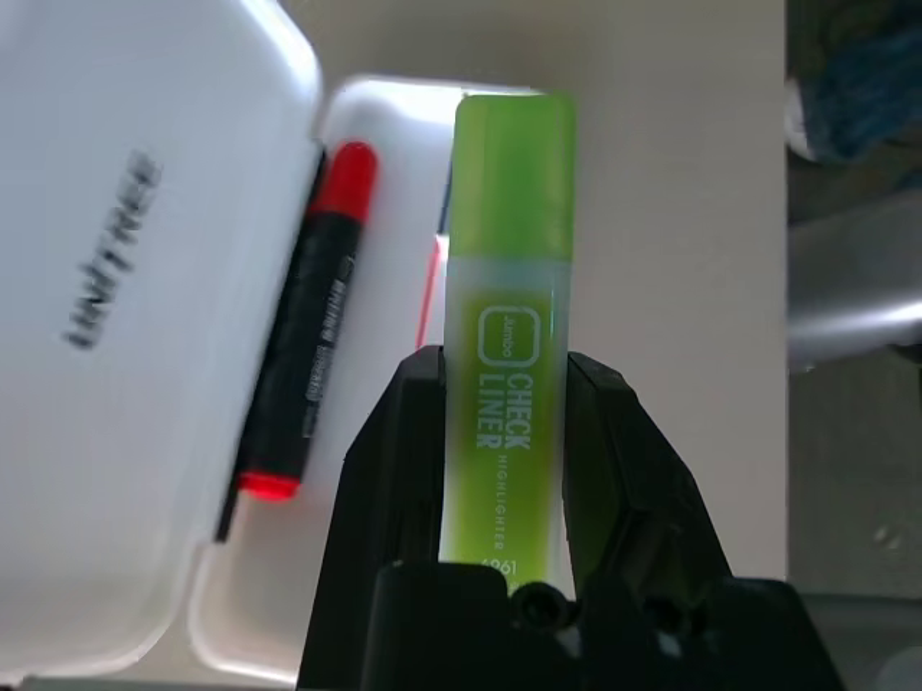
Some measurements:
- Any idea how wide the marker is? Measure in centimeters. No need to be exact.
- A grasp on the marker requires a jaw opening of about 2 cm.
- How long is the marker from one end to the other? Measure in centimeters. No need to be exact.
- In the real world, the longest dimension of the marker is about 12 cm.
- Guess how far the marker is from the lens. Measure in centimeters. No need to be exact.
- The distance between the lens and the marker is 18 cm.
